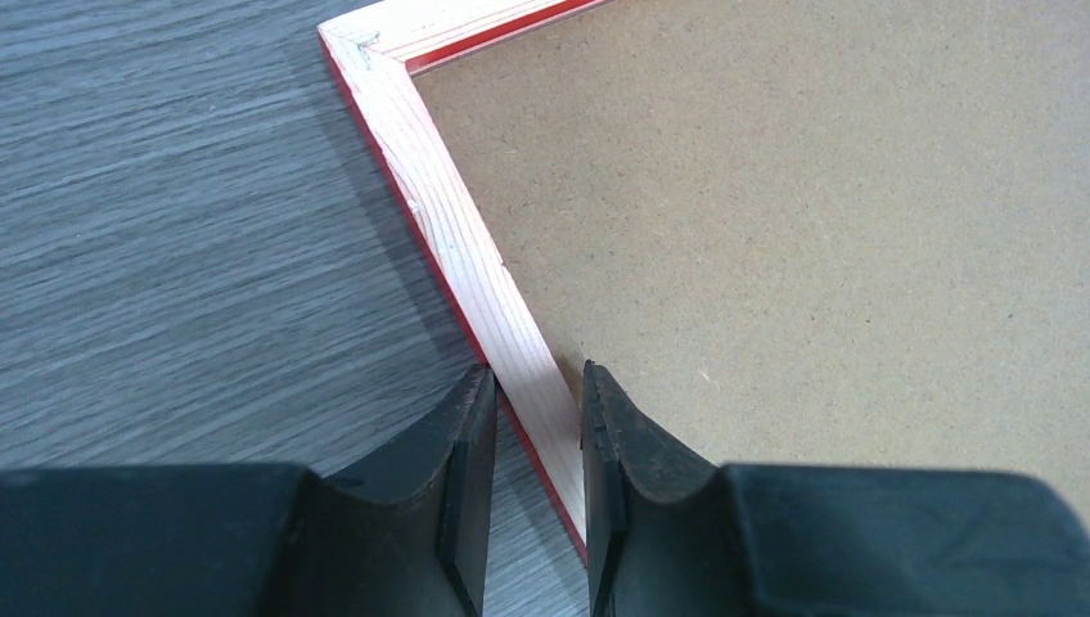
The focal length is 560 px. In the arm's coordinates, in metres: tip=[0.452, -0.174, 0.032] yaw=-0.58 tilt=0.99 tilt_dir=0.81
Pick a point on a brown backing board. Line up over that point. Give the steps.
Brown backing board: at (778, 180)
Where the gripper would land: (535, 379)
Gap right in the image: about 0.079 m
Gap up in the image: about 0.062 m
Image right, in the arm's axes = (cos(yaw), sin(yaw)) = (cos(-0.58), sin(-0.58)) = (0.836, -0.548)
Image up, in the arm's axes = (-sin(yaw), cos(yaw)) = (0.548, 0.836)
Move = gap right * image right + gap up * image up = 0.079 * (0.836, -0.548) + 0.062 * (0.548, 0.836) = (0.100, 0.009) m
Target = tip + move = (0.452, -0.174) + (0.100, 0.009) = (0.552, -0.165) m
Distance to move = sqrt(0.100^2 + 0.009^2) = 0.100 m
Lined up to begin with (within 0.02 m)? 0.100 >= 0.02, so no
